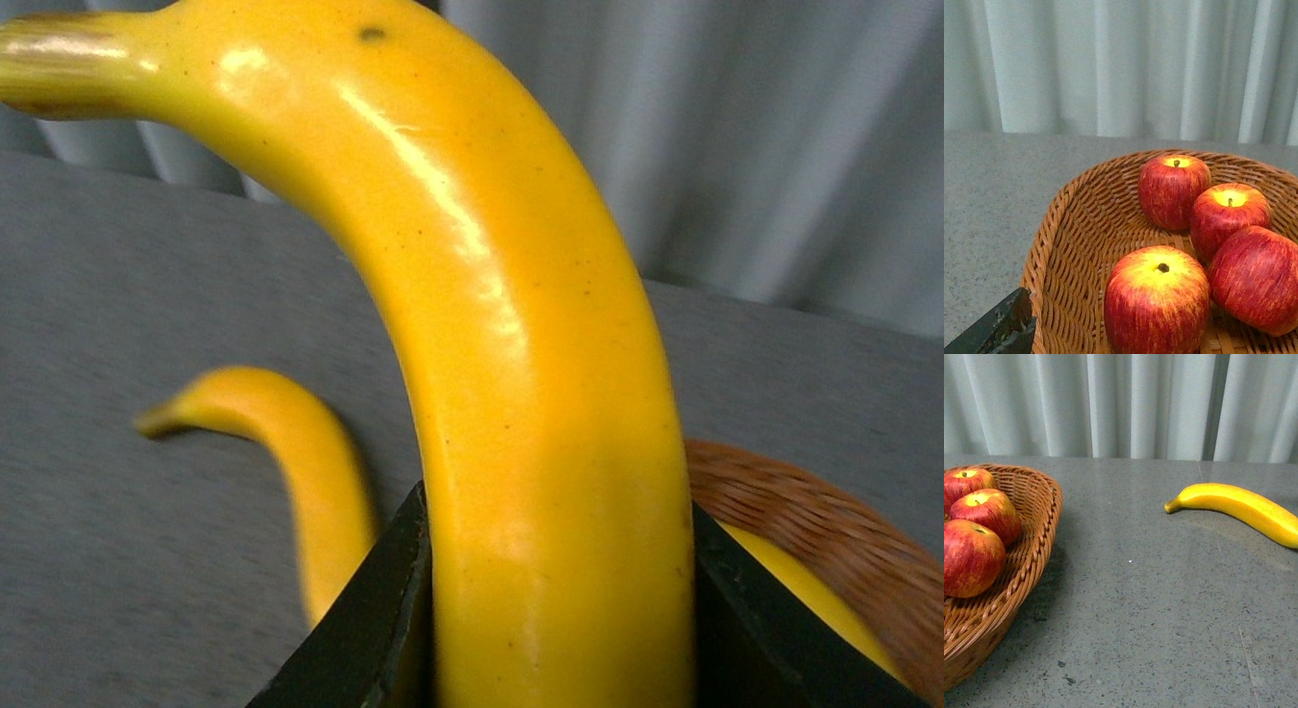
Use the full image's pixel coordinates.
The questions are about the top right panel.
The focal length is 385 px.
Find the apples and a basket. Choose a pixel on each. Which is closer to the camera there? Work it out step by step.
Apples: pixel (1155, 308), depth ≈ 21.7 cm
Basket: pixel (1064, 225), depth ≈ 29.9 cm
Depths: 21.7 < 29.9
Closer: apples
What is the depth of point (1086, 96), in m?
0.662
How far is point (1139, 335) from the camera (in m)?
0.220
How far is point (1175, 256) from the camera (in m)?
0.247
